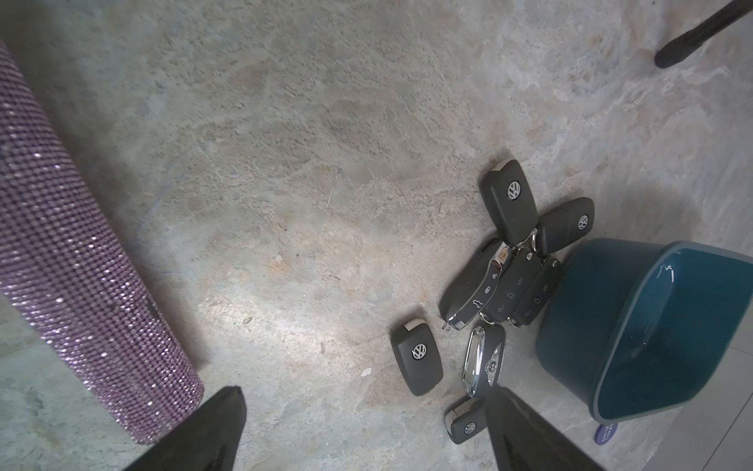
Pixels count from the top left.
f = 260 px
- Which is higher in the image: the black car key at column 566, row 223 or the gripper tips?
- the black car key at column 566, row 223
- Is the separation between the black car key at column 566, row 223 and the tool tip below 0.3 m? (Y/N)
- Y
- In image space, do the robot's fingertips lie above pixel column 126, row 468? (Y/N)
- Y
